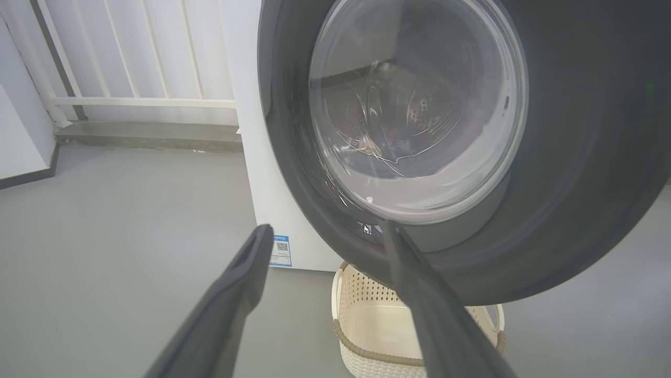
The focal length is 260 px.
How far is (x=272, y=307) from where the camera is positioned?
0.61 meters

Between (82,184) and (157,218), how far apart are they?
1.877 feet

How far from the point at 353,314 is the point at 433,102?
487 millimetres

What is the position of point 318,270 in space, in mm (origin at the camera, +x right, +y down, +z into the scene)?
(-50, 178, 680)

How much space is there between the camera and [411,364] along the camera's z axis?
1.261ft

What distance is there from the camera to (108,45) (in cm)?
125.9

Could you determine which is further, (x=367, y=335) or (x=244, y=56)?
(x=367, y=335)

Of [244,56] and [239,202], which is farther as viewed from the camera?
[239,202]

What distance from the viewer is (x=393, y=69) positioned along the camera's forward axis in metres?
0.42

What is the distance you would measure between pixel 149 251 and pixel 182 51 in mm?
1038

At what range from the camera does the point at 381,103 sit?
45.0cm

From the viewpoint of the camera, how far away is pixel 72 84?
4.658 feet

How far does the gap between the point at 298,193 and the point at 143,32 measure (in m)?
1.39

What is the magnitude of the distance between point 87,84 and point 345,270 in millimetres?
1922

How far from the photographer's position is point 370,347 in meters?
0.54

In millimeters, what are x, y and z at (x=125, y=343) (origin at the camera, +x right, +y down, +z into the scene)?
(-458, 301, 525)

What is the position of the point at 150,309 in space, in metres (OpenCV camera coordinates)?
(-0.453, 0.255, 0.597)

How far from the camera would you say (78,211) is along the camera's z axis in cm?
92.7

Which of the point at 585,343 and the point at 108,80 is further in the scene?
the point at 108,80

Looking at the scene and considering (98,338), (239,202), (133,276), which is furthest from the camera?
(239,202)

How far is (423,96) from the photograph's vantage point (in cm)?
43.6

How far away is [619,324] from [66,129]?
2.70 metres

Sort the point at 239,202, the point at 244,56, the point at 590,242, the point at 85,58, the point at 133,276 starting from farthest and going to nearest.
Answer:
the point at 85,58, the point at 239,202, the point at 133,276, the point at 244,56, the point at 590,242
